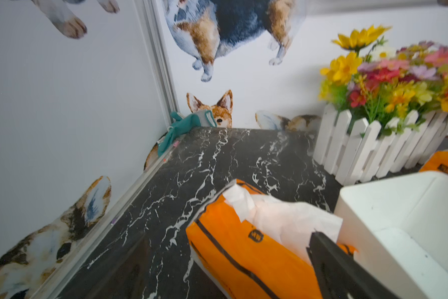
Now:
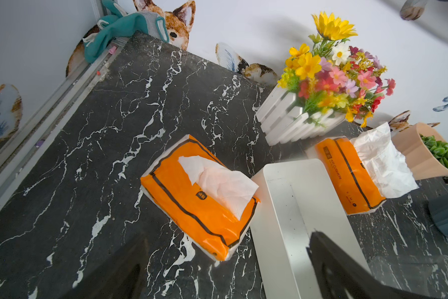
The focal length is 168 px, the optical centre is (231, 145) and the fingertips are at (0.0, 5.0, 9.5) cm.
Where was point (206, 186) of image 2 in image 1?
[262, 228]
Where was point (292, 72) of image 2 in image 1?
[329, 81]
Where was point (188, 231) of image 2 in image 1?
out of view
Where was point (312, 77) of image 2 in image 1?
[357, 73]
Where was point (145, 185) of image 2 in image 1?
[190, 237]
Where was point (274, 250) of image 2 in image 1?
out of view
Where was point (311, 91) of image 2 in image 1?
[366, 92]
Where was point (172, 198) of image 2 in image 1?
[220, 249]
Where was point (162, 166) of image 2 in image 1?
[207, 211]
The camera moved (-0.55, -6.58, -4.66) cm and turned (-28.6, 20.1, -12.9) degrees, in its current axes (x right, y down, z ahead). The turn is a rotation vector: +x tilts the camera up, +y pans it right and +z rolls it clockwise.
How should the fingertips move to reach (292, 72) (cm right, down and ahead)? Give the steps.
Match in image 1: (329, 81)
Lens distortion: small
With the camera's turn undone = (329, 81) rotated by (28.6, -20.1, 12.9) degrees = (302, 1)
Parallax in y = 1 - 72 = -71 px
Pixels from centre = 1 - 145 = -144 px
Depth = (focal length · move down - pixels from centre · move ahead) / parallax = (168 · (-6.58) - (-144) · (-4.66)) / (-71) = (-1105.44 - 671.04) / (-71) = -1776.48 / (-71) = 25.0 cm
Right of the camera ≈ 9.1 cm
Down from the camera ≈ -10.2 cm
Offset = (right, down, depth) - fingertips = (9.1, -10.2, 25.0) - (0.0, 5.0, 9.5) = (9.1, -15.2, 15.5) cm
Would closing now pinch that exact spot? no
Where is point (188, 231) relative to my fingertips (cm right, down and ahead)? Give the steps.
Match in image 1: out of view, so can't triangulate
Estimated depth ≈ 21.4 cm
Right of the camera ≈ -5.4 cm
Down from the camera ≈ 10.1 cm
Offset = (right, down, depth) - fingertips = (-5.4, 10.1, 21.4) - (0.0, 5.0, 9.5) = (-5.4, 5.1, 11.9) cm
Would closing now pinch that exact spot? no
